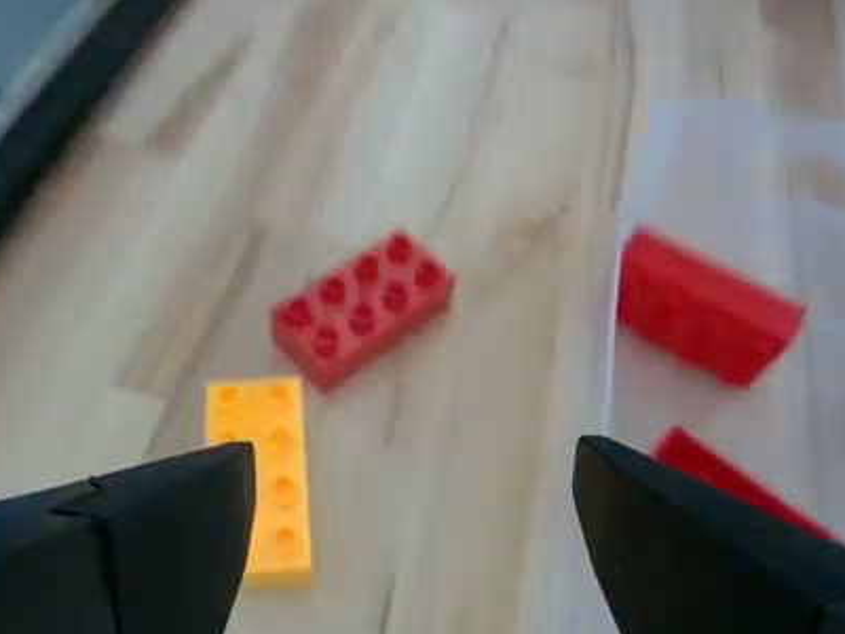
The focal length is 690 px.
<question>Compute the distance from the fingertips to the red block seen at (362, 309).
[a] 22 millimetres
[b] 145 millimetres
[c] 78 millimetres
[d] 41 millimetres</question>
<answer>b</answer>
